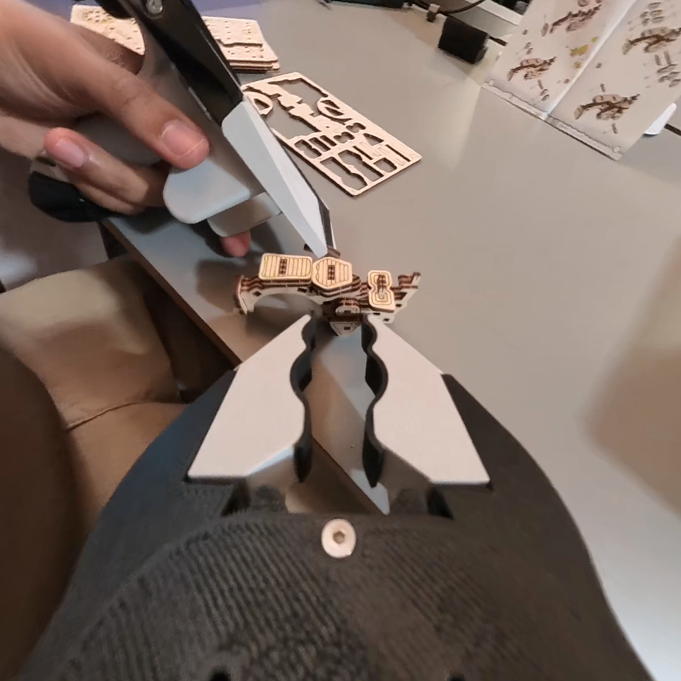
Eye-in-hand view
Along the viewing direction, how far away is the point at 626,417? In inches, please. Answer in JSON.
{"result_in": 6}

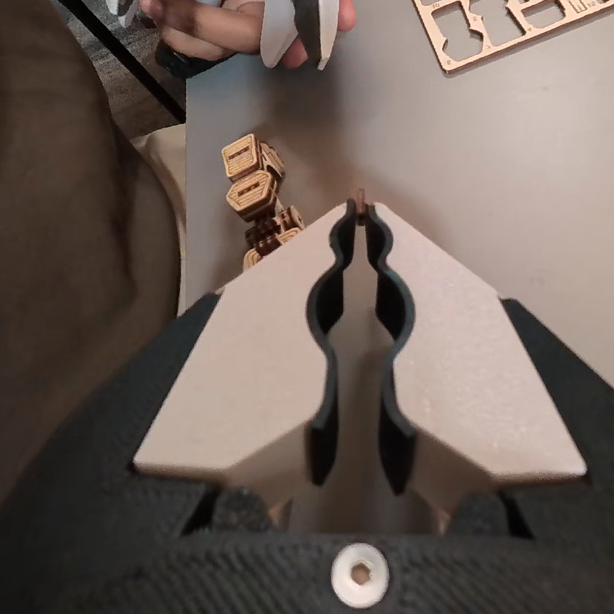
Along the viewing direction, how far away is the point at 156,261? In inches, please. Answer in JSON.
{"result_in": 10}

